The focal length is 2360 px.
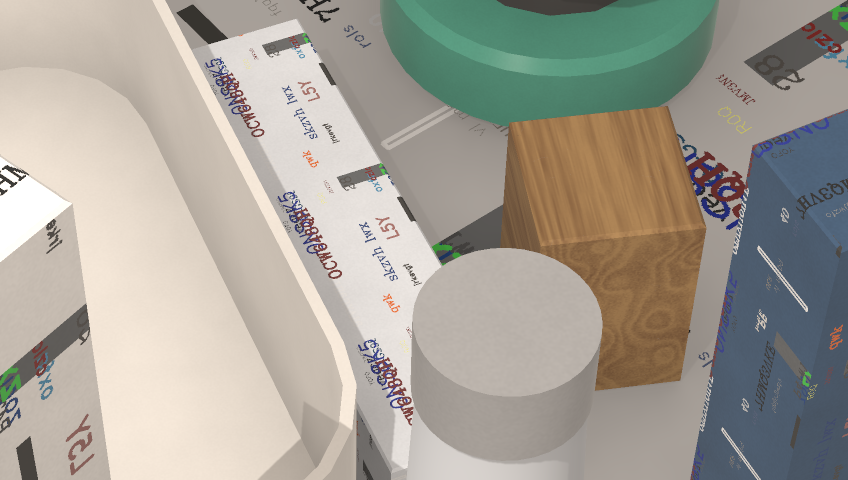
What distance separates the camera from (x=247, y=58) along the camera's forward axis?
0.78m

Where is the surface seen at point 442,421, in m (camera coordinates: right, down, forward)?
(0.003, 0.029, 0.373)

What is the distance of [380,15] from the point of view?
84.7 centimetres

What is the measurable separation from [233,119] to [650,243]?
0.496 ft

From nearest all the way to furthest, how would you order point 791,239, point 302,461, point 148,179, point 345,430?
point 791,239, point 345,430, point 302,461, point 148,179

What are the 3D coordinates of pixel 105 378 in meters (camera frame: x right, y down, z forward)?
(-0.099, 0.043, 0.735)

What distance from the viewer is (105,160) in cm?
79.4

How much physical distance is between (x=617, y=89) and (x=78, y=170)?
0.18 meters

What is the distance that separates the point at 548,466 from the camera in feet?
1.25

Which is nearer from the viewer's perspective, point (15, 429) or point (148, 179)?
point (15, 429)

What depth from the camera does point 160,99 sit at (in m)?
0.77

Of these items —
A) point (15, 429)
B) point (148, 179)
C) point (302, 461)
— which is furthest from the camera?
point (148, 179)

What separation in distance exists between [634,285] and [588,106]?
114mm

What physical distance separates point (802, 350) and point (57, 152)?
12.34 inches

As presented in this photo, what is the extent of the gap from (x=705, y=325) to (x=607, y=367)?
0.148ft

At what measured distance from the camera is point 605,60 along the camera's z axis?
78.7cm

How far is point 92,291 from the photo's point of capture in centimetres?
75.7

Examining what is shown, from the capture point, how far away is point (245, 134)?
754 millimetres

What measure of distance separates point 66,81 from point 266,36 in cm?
8.1

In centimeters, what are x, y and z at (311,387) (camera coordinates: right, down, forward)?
(-3.3, 4.3, 68.6)

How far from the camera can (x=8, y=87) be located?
2.675ft

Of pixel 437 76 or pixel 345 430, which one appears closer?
pixel 345 430
